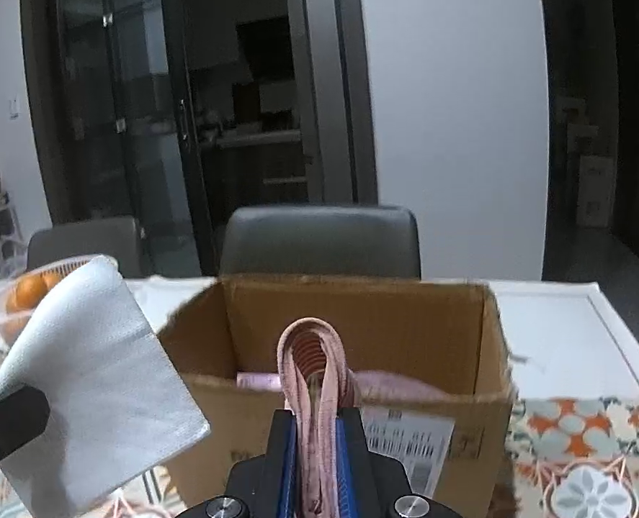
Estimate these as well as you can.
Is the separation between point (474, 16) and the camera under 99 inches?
yes
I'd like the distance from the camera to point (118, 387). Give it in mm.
138
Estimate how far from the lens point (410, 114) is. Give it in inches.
54.1
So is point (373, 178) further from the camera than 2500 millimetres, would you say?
no
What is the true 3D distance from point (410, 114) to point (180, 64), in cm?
91.2
